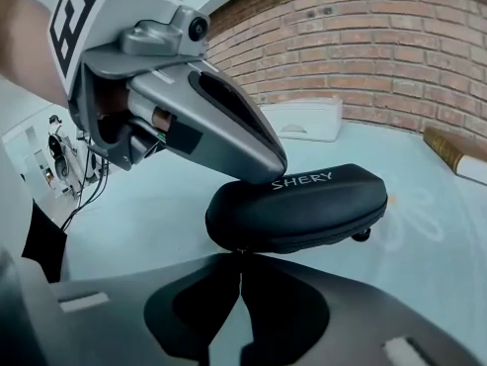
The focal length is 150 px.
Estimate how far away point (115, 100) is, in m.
0.078
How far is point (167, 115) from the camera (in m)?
0.082
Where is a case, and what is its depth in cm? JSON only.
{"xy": [307, 205], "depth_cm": 9.4}
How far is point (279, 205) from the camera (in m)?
0.094
